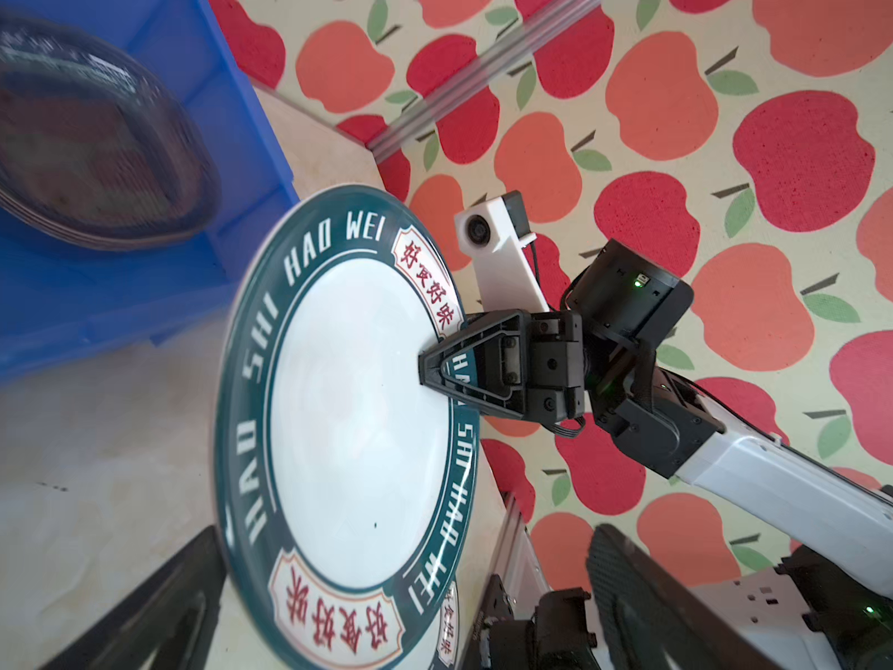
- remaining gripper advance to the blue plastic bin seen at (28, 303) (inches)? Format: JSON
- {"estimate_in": 5.4}
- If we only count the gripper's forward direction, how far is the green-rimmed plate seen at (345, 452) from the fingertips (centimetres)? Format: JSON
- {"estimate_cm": 5.5}
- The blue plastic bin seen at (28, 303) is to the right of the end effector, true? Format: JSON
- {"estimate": false}
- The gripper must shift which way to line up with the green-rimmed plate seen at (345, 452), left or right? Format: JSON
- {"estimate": "left"}
